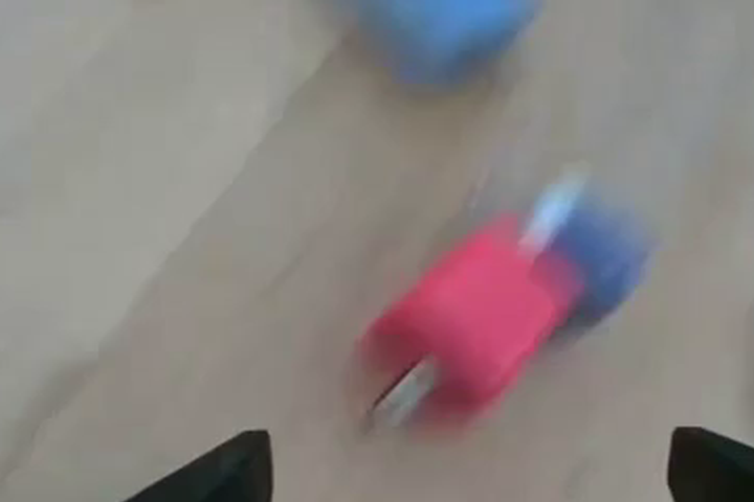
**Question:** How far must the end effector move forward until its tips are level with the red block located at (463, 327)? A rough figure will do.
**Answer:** 4 cm

